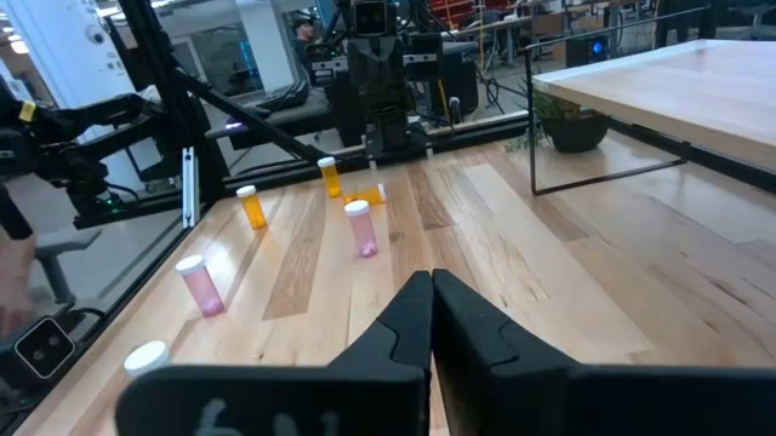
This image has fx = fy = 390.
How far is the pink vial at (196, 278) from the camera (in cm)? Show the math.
Physical size ≈ 6.7 cm
Edge pixels: (186, 258), (214, 314)
Apparent size = √((214 - 186)² + (314 - 258)²) = 63 px
Distance from the camera = focal length × physical size / apparent size = 390 × 6.7 / 63 = 41.5 cm
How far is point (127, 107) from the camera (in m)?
0.757
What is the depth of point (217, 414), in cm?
3.5
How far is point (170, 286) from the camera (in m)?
0.486
